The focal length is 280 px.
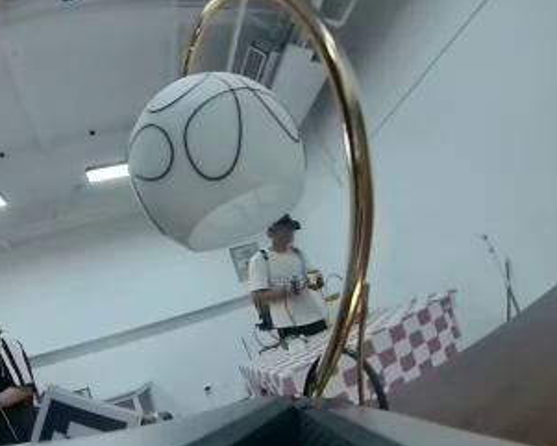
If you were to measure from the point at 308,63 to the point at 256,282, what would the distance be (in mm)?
1873

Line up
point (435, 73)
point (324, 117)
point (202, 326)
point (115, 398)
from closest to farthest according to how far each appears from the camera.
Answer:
point (435, 73), point (115, 398), point (324, 117), point (202, 326)

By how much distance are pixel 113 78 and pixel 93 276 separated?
2.399m

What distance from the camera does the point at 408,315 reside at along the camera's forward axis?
1064mm

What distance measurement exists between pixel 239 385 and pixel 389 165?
10.518ft

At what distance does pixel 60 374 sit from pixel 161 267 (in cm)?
192.8

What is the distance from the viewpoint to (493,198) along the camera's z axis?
1.473 m

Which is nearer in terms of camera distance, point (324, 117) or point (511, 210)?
point (511, 210)

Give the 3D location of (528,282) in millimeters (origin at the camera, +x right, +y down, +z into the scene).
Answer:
(1522, 321, 1305)

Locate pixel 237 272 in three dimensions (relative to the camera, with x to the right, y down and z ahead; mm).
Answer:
(-584, 704, 3899)

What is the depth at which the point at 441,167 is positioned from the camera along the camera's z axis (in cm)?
178.7

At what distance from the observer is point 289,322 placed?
6.578 feet

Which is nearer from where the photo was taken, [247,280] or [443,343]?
[443,343]

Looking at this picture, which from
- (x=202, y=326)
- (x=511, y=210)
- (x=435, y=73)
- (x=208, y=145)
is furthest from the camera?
(x=202, y=326)

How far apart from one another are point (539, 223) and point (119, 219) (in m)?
4.428

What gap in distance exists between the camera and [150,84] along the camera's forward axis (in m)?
2.523

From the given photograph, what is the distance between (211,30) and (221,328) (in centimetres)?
338.0

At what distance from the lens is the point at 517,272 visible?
4.496 ft

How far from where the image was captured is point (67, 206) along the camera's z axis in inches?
125.17

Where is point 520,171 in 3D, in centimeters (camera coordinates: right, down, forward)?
(138.3, -34.0, 128.7)

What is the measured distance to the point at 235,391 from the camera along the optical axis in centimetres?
326.1

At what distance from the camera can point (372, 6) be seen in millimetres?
1963

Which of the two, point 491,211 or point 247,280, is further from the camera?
point 247,280
